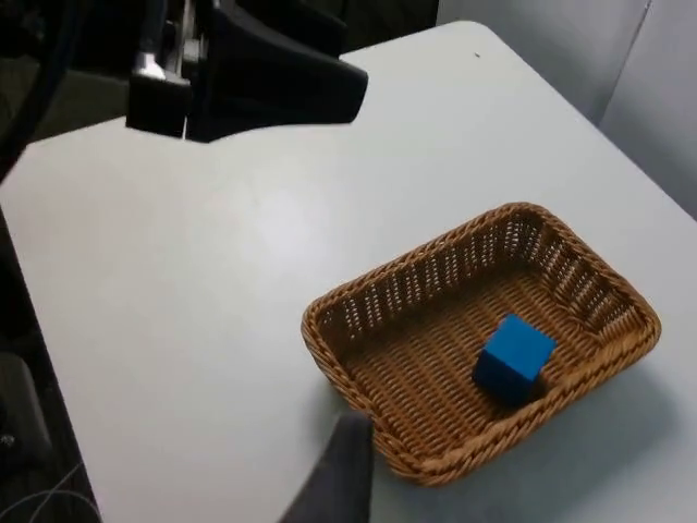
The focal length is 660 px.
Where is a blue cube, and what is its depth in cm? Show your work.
Location: (514, 355)
Edge pixels: (493, 395), (535, 327)
Span in the image = √((535 - 493)² + (395 - 327)²) = 80 px
Physical span ≈ 7.4 cm
Depth = focal length × physical span / span in the image = 660 × 7.4 / 80 = 61.0 cm
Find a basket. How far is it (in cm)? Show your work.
Location: (359, 326)
Edge pixels: (422, 245), (543, 422)
Span in the image = √((543 - 422)² + (422 - 245)²) = 214 px
Physical span ≈ 20.2 cm
Depth = focal length × physical span / span in the image = 660 × 20.2 / 214 = 62.3 cm
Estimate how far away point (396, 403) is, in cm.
60.9
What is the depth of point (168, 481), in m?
0.563
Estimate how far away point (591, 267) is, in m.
0.653
